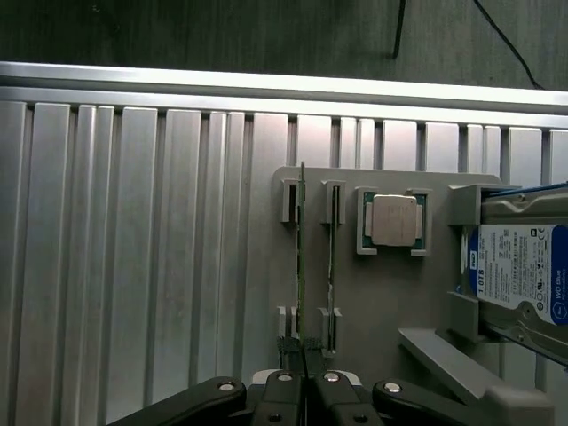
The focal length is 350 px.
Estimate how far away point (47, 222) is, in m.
0.31
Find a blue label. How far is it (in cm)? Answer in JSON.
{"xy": [559, 255], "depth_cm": 20.2}
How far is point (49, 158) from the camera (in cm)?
31.2
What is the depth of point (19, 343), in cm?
30.9
